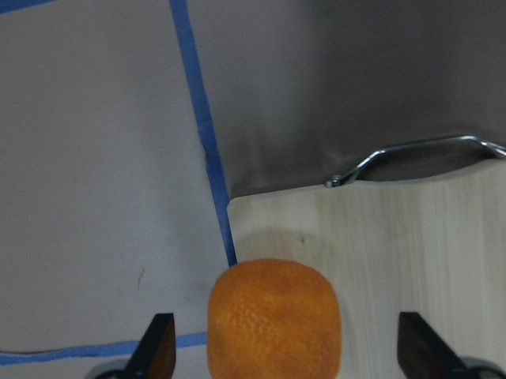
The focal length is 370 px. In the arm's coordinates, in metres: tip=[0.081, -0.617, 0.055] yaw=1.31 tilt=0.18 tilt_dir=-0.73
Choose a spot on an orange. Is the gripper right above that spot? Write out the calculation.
Orange: at (274, 316)
Spot straight below the gripper: (283, 321)
Error right in the picture ≈ -0.004 m
Error up in the picture ≈ 0.003 m
Picture right, in the arm's axes = (cos(yaw), sin(yaw)) = (cos(1.31), sin(1.31)) = (0.258, 0.966)
Picture up, in the arm's axes = (-sin(yaw), cos(yaw)) = (-0.966, 0.258)
Move = error right · picture right + error up · picture up = -0.004 · (0.258, 0.966) + 0.003 · (-0.966, 0.258) = (-0.004, -0.003) m
Target = tip + move = (0.081, -0.617) + (-0.004, -0.003) = (0.077, -0.620) m
Length of the move = √((-0.004)² + (-0.003)²) = 0.005 m
Lined up (within 0.02 m)? 0.005 < 0.02, so yes
